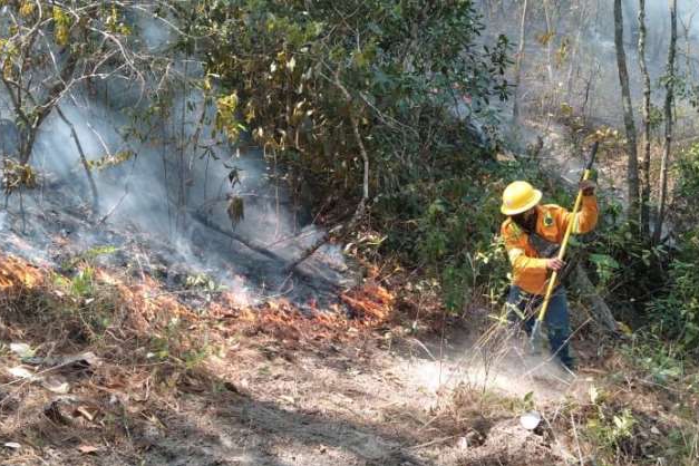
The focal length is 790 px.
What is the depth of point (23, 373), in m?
3.883
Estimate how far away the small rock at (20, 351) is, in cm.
413.7
